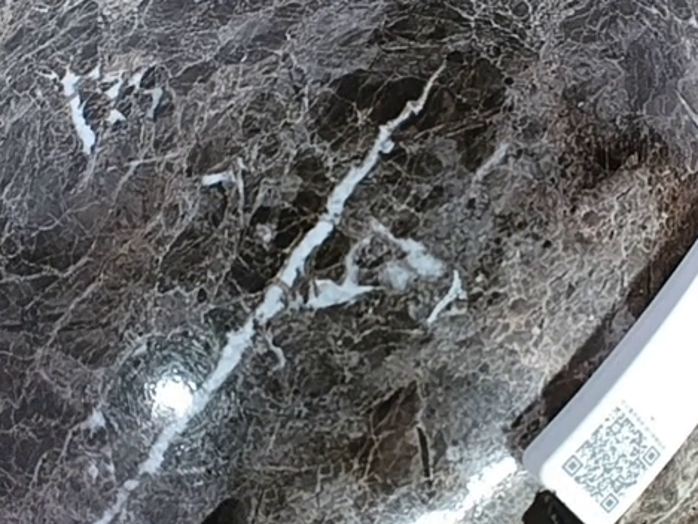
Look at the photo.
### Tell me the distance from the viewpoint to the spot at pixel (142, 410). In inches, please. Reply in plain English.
The spot at pixel (142, 410) lies at roughly 6.3 in from the camera.

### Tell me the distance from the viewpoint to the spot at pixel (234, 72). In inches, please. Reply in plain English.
The spot at pixel (234, 72) lies at roughly 6.7 in from the camera.

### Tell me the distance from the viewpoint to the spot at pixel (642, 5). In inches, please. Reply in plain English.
The spot at pixel (642, 5) lies at roughly 6.7 in from the camera.

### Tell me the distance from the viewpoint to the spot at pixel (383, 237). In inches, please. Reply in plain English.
The spot at pixel (383, 237) lies at roughly 6.4 in from the camera.

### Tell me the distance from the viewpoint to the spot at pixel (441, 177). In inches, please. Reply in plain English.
The spot at pixel (441, 177) lies at roughly 6.5 in from the camera.

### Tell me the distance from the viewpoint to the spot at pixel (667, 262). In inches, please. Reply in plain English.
The spot at pixel (667, 262) lies at roughly 6.2 in from the camera.

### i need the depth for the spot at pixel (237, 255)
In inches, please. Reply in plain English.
The depth of the spot at pixel (237, 255) is 6.4 in.

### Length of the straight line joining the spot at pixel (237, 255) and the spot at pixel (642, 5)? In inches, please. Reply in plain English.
The spot at pixel (642, 5) lies at a distance from the spot at pixel (237, 255) of about 7.4 in.

